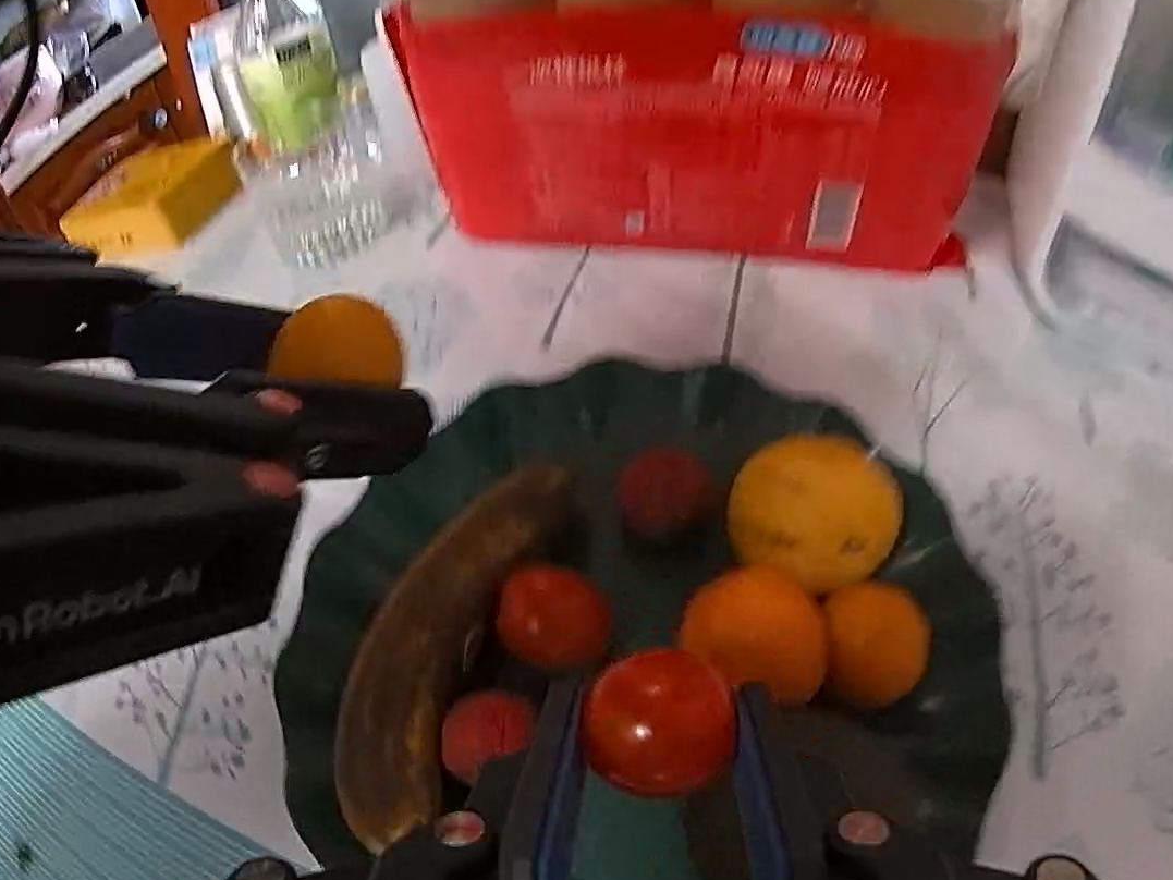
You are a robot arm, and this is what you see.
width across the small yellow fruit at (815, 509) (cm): 5.4
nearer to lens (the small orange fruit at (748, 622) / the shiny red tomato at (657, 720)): shiny red tomato
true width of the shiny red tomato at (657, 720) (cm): 2.5
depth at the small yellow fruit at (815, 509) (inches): 7.6
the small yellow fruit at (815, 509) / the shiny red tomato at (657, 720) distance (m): 0.106
